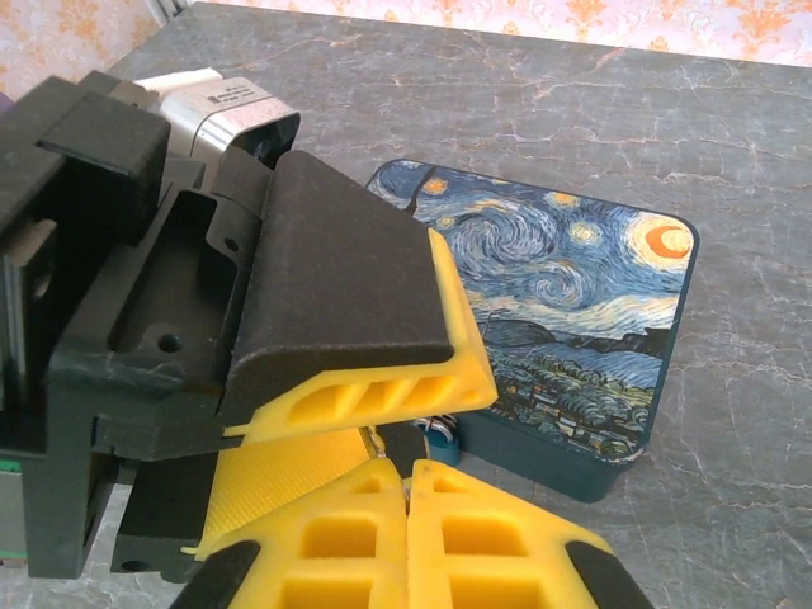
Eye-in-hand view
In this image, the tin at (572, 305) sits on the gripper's right.
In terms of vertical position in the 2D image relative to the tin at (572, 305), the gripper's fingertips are further down.
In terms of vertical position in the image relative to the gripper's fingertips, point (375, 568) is further down.
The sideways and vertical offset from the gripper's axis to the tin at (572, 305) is 7.1 centimetres right and 2.5 centimetres down.
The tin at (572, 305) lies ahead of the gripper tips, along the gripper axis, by 12.8 centimetres.
